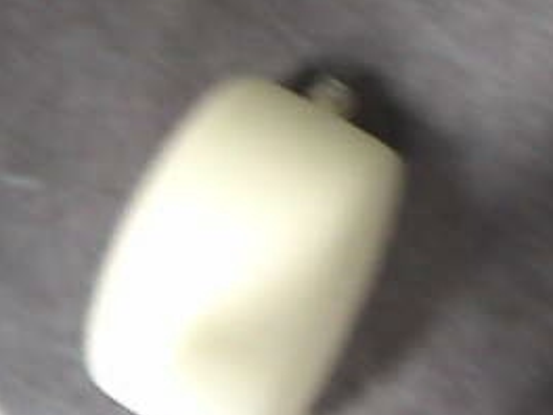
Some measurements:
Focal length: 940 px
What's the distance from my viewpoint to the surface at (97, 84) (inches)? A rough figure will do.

7 in.

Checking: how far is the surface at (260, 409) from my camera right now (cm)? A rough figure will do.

14 cm.

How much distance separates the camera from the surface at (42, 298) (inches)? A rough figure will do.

8 in.

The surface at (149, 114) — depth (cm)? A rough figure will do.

19 cm.

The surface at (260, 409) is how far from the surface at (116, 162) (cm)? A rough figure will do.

7 cm.

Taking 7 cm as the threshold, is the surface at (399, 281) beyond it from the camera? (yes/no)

Yes.

